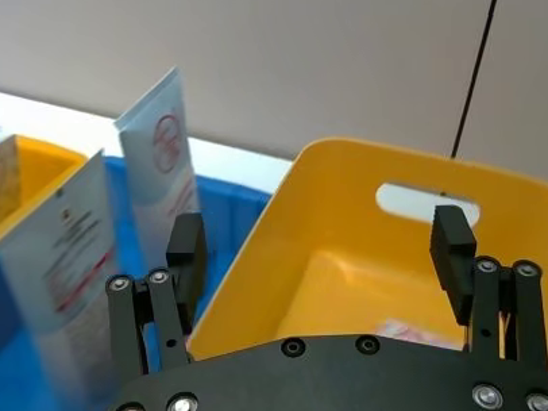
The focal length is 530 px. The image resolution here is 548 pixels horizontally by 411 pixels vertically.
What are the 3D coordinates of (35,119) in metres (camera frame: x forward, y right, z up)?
(0.632, -0.280, 0.102)

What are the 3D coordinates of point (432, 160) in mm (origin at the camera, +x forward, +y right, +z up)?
(390, 119, 34)

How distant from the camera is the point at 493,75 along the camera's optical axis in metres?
0.469

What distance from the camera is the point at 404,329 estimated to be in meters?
0.366

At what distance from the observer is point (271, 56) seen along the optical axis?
20.89 inches

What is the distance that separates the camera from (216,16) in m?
0.524

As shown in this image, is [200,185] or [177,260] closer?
[177,260]

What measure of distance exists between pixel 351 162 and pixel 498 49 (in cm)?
17.9

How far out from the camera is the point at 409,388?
110mm

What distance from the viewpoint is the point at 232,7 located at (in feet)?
1.678

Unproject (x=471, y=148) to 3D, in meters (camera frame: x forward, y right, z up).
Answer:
(0.520, 0.199, 0.058)

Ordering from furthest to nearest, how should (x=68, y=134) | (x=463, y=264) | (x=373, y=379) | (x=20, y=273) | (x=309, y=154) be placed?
(x=68, y=134) → (x=309, y=154) → (x=20, y=273) → (x=463, y=264) → (x=373, y=379)

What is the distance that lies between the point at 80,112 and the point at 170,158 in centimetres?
35.0

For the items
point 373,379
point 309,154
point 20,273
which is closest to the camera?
point 373,379

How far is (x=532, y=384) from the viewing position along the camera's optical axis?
4.33 inches

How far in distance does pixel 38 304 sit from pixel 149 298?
0.395 feet

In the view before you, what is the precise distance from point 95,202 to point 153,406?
0.180 m

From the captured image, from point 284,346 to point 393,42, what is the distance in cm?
41.4

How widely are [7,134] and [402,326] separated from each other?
1.091 ft

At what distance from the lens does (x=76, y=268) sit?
268 millimetres

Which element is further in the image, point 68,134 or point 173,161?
point 68,134

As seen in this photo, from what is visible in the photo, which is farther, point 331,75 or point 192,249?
point 331,75

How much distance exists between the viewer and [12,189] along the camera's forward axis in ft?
1.497
